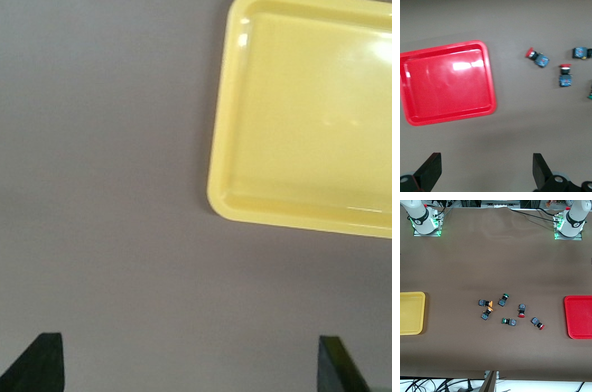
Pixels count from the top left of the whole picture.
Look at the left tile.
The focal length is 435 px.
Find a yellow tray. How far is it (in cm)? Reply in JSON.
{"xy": [365, 13], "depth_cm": 46.9}
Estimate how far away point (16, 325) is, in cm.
58.0
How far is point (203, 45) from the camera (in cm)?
49.6
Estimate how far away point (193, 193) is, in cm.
53.9
